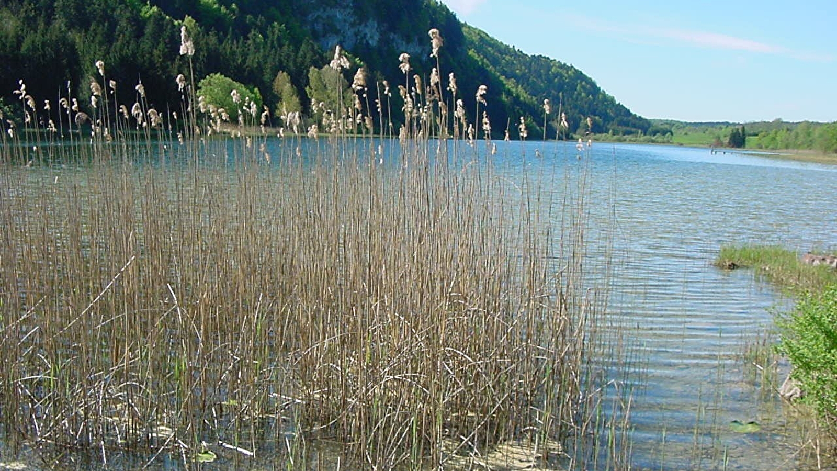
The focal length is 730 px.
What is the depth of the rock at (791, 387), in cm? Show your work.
Edge pixels: (783, 382), (799, 398)
Physical span ≈ 18.2 cm
Span in pixels = √((799 - 783)² + (398 - 382)²) = 23 px
Distance = focal length × physical span / span in pixels = 730 × 18.2 / 23 = 577.7 cm
